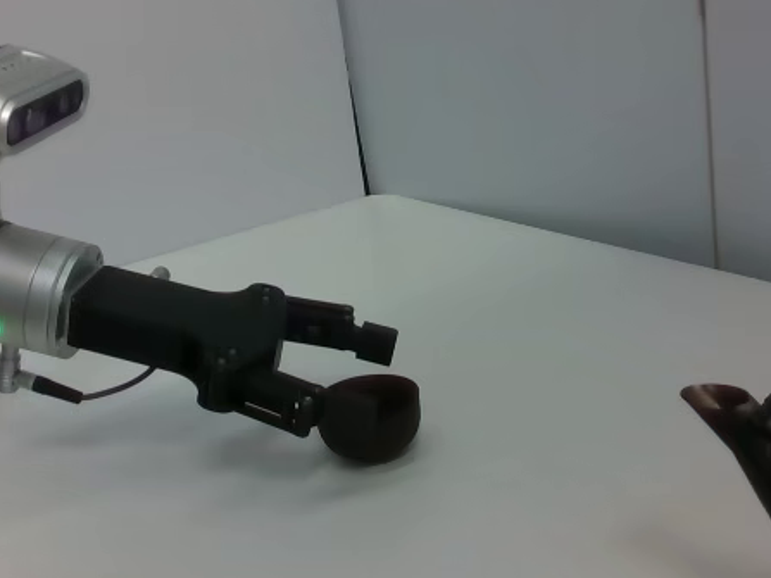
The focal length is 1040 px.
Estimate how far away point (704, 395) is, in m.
0.320
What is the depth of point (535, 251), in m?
0.765
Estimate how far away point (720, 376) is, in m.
0.525
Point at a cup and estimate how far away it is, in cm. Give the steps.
Location: (369, 418)
Opposite edges: (319, 420), (419, 420)
Span in pixels = 419 − 319 = 100 px
Real span ≈ 4.8 cm
Distance = focal length × real span ÷ span in pixels = 1040 × 4.8 ÷ 100 = 49.9 cm
